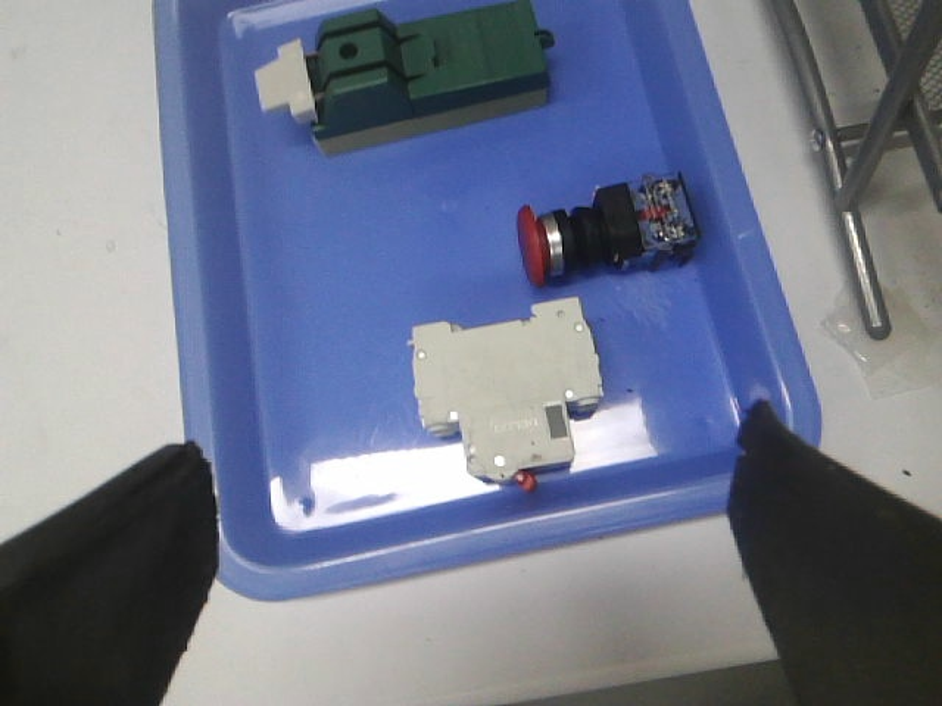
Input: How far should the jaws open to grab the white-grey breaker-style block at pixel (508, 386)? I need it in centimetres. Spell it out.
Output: Eight centimetres.
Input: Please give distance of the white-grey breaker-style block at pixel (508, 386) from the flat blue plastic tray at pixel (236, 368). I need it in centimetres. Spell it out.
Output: Thirteen centimetres.
